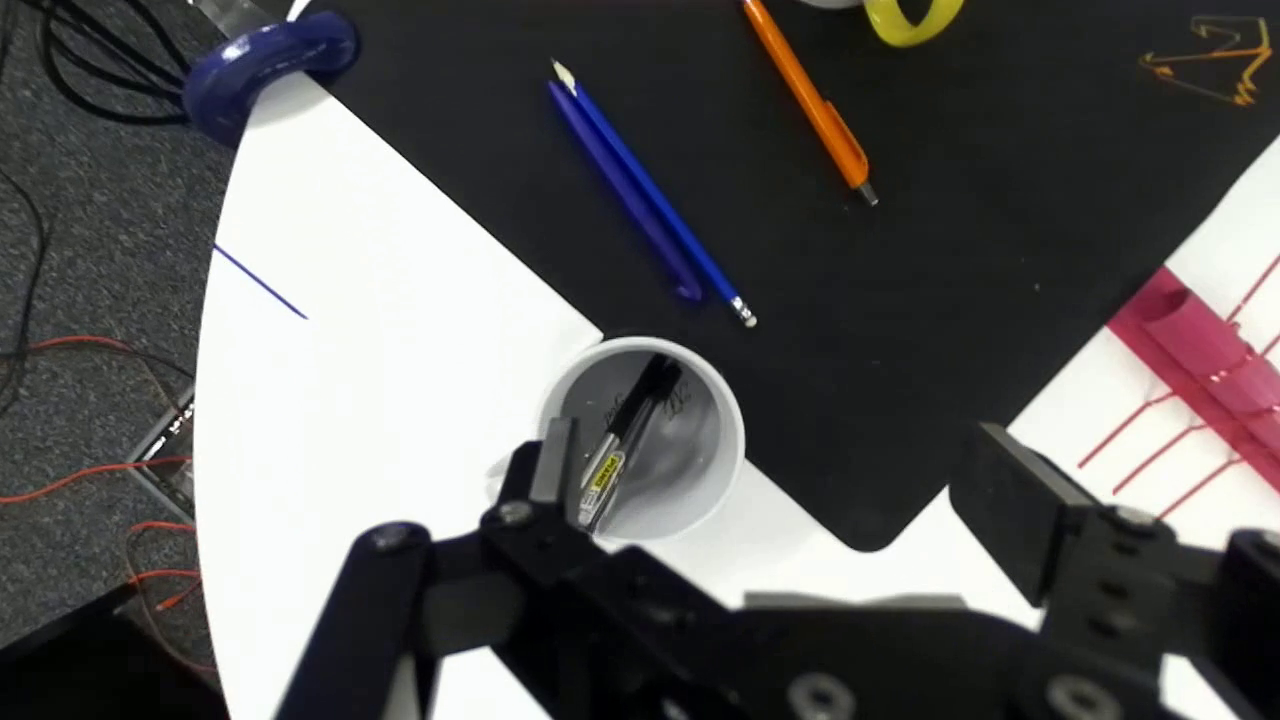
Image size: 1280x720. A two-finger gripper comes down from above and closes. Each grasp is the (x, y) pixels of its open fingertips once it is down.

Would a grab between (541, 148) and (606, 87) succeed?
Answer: No

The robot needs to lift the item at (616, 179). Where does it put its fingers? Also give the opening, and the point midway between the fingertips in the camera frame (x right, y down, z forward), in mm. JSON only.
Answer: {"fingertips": [[618, 235], [682, 184]], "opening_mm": 44, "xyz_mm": [11, -80, 367]}

